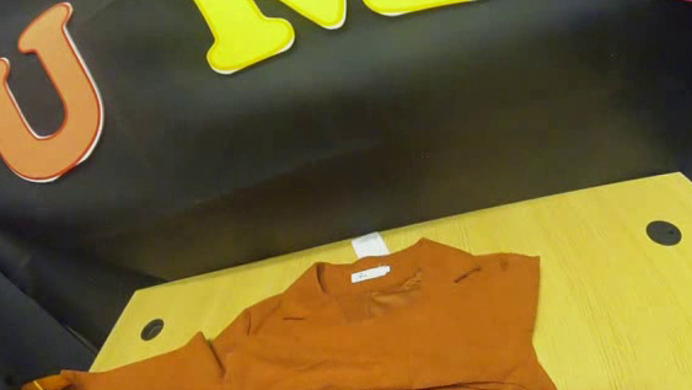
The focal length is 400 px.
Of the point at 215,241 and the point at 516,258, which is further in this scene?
the point at 215,241

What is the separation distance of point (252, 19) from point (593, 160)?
516mm

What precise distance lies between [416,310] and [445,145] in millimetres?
248

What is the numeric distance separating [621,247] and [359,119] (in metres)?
0.406

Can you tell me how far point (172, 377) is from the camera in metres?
0.489

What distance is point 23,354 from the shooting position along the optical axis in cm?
65.1

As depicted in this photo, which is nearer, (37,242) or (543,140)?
(543,140)

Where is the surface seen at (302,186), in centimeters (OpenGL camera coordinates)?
(-6.1, 1.5, -57.1)

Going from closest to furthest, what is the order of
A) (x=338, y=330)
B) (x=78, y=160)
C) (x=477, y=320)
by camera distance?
1. (x=477, y=320)
2. (x=338, y=330)
3. (x=78, y=160)

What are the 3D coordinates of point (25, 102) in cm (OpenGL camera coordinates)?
(-49.8, 21.4, -47.4)

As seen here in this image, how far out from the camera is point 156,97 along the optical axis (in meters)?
0.487

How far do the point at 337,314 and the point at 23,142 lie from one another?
2.009 feet

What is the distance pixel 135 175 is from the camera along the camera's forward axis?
55.0cm

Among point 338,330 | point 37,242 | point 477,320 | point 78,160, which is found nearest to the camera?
point 477,320

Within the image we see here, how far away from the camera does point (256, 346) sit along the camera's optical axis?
0.488 m

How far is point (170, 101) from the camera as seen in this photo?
490mm

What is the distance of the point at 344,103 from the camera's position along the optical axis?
1.595ft

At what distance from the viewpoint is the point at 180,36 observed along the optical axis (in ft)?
1.460

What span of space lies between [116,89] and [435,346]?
55.8 centimetres

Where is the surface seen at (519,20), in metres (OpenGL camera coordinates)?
(0.210, 0.252, -0.402)

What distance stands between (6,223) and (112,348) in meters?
0.384

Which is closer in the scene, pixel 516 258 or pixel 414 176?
pixel 516 258

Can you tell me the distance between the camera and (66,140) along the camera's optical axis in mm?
512
